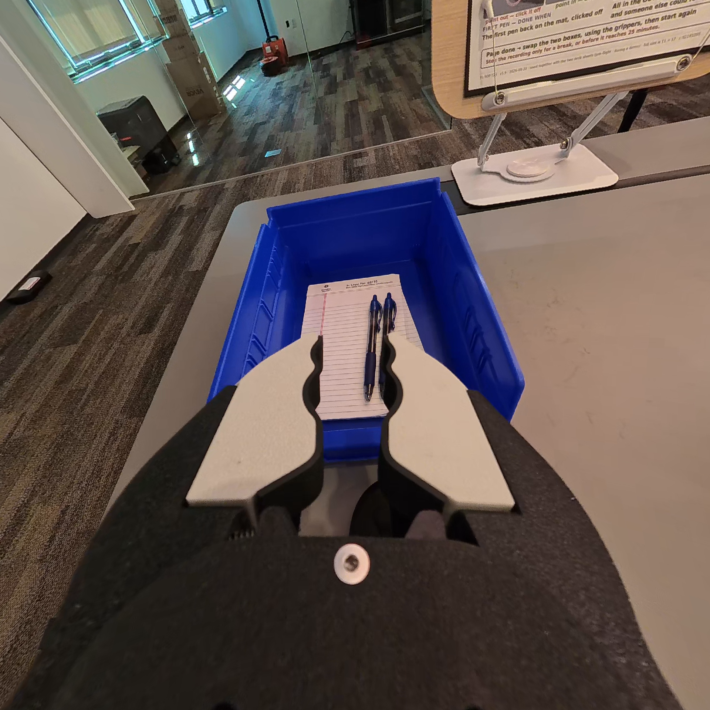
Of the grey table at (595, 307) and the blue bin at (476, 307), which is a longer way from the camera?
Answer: the grey table
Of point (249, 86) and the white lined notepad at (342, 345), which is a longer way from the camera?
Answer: point (249, 86)
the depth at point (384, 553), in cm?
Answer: approx. 5.1 centimeters
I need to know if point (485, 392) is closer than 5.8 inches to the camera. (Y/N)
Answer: N
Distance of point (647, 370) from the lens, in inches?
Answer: approx. 10.9 inches
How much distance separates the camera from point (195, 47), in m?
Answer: approx. 3.707 meters
